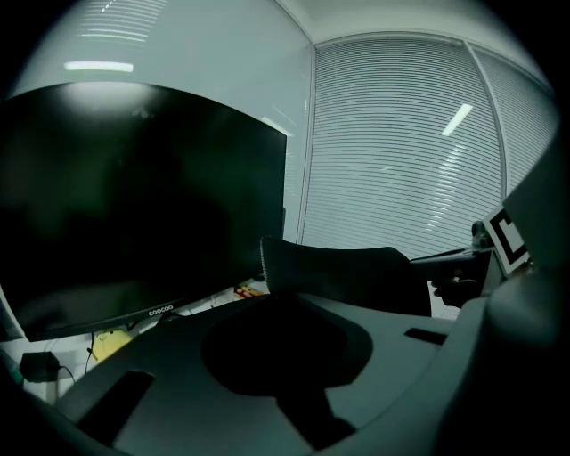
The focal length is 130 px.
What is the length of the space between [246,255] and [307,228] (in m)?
0.635

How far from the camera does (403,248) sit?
0.552 m

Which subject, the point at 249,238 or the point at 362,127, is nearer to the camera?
the point at 249,238

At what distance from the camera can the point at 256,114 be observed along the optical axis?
16.53 inches

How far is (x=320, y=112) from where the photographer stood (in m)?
0.683

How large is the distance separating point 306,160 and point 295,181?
168 mm

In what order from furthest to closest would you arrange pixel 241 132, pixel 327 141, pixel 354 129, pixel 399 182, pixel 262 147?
1. pixel 327 141
2. pixel 354 129
3. pixel 399 182
4. pixel 262 147
5. pixel 241 132

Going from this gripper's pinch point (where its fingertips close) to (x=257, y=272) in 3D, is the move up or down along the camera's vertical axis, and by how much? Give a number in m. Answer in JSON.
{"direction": "down", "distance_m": 0.054}

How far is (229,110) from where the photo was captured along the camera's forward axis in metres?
0.185

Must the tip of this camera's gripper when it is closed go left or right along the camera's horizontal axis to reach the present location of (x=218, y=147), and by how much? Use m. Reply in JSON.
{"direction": "left", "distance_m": 0.118}

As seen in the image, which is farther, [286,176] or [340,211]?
[340,211]

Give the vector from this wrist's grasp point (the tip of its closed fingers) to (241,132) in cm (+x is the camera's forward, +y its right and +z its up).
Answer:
(10.5, -8.9, 23.5)

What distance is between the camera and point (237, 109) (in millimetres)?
357

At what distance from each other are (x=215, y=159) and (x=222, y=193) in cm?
5.8

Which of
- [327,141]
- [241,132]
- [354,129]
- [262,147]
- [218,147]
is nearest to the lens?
[218,147]

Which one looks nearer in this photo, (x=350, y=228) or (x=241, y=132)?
(x=241, y=132)

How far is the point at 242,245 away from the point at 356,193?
654mm

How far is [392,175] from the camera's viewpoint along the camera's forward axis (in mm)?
539

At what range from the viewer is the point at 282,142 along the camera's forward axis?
302 millimetres

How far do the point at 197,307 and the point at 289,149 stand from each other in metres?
0.754

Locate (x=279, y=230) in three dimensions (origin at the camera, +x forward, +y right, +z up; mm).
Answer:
(347, -14, -5)

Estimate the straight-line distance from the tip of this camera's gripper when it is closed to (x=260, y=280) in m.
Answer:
0.382

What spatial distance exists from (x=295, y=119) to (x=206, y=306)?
893 millimetres

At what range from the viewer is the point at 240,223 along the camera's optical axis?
0.838ft

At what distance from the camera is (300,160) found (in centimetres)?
72.7

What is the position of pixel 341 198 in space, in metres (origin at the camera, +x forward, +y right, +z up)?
(0.711, 0.319, 0.171)

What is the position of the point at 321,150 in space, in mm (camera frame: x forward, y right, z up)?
(732, 221, 477)
